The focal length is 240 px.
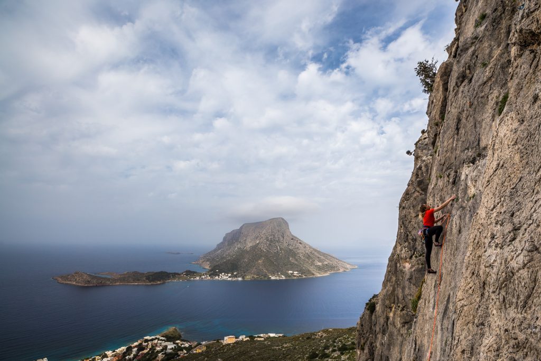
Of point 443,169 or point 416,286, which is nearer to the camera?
point 443,169

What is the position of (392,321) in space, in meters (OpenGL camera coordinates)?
(7.49, -8.61, -14.79)

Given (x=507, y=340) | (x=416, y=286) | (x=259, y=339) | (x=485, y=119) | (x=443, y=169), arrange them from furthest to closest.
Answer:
(x=259, y=339)
(x=416, y=286)
(x=443, y=169)
(x=485, y=119)
(x=507, y=340)

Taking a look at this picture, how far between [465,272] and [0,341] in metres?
118

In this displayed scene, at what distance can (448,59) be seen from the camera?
1273 cm

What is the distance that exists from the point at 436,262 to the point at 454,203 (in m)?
2.65

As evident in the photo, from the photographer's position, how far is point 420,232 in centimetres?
956

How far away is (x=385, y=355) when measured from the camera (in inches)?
610

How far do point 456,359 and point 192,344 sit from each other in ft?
266

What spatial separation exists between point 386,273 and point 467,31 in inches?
573

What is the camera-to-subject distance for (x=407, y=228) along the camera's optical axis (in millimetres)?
15562

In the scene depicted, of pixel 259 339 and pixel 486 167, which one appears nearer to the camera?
pixel 486 167

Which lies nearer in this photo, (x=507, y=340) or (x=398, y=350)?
(x=507, y=340)

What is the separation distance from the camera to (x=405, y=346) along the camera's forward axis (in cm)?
1237

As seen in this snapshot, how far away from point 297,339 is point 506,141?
214 feet

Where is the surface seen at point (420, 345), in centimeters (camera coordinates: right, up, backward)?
(603, -664, -973)

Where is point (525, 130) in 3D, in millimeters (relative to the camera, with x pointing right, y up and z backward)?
(5087, 1000, -4809)

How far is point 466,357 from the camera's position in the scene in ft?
17.9

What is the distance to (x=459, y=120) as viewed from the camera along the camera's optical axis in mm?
9594

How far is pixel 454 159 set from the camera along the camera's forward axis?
9562mm

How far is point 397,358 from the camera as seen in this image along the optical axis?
43.6 ft

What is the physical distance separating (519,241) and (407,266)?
11209 mm

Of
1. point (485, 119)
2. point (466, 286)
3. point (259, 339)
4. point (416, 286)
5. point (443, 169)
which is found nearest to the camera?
point (466, 286)
